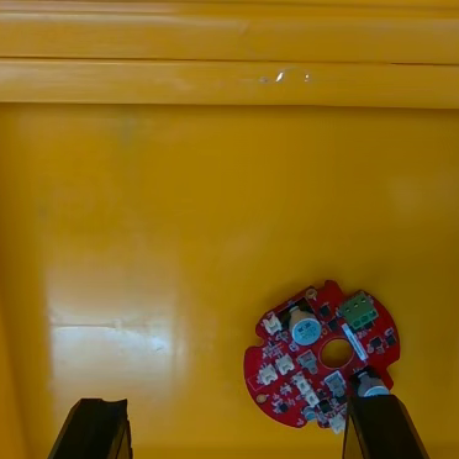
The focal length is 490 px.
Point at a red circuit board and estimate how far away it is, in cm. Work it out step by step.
Location: (285, 379)
Edge pixels: (261, 407), (381, 305)
Size in pixels = sqrt((381 - 261)^2 + (407 - 305)^2) = 157 px
True size: about 9.0 cm
Distance from the camera = focal length * true size / size in pixels = 490 * 9.0 / 157 = 28.1 cm
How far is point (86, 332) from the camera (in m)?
0.277
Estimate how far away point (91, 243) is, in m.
0.258
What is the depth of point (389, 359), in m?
0.281
